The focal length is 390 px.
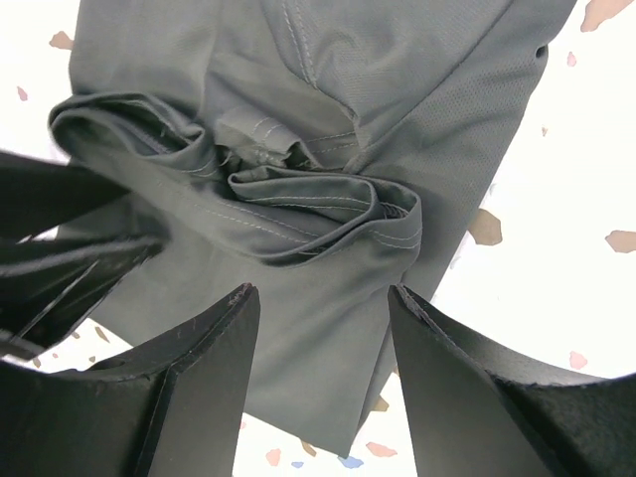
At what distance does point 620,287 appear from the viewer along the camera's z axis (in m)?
0.181

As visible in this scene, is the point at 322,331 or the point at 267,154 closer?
the point at 267,154

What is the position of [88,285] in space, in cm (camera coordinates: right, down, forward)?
(-12.3, 2.1, 20.1)

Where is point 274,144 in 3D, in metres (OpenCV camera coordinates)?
(-0.023, -0.046, 0.179)

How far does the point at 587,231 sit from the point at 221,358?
0.171 meters

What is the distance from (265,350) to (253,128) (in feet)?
0.430

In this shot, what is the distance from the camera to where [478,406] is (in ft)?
0.210

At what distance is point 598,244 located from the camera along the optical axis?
0.585 ft

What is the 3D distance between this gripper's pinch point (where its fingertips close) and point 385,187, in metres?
0.063

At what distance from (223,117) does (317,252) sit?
8.0cm

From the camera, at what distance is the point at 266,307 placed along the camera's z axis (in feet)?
0.755

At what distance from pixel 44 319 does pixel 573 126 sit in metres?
0.261

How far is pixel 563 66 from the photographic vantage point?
0.162m

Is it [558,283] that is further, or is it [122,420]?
[558,283]

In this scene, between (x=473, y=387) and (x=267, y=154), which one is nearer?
(x=473, y=387)

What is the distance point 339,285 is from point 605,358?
13.8 centimetres

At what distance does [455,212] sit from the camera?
0.191 m

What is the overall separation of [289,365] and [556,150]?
0.183 metres

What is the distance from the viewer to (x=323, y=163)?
7.60 inches

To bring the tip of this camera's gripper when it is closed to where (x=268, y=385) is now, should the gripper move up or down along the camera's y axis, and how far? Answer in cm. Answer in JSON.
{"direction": "down", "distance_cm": 7.2}

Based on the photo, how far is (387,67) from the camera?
0.532 feet

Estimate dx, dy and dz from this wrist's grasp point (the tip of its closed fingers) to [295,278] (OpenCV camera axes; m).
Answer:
(-0.015, 0.001, 0.068)

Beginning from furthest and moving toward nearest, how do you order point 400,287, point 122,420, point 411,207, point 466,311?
point 466,311 → point 411,207 → point 400,287 → point 122,420

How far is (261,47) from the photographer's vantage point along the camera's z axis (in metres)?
0.199

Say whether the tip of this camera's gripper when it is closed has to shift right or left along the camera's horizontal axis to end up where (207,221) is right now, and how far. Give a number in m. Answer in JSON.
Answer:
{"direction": "left", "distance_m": 0.060}

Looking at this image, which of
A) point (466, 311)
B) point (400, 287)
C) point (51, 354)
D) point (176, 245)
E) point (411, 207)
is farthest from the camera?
point (51, 354)

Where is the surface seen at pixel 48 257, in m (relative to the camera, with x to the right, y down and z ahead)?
(-0.123, 0.006, 0.171)
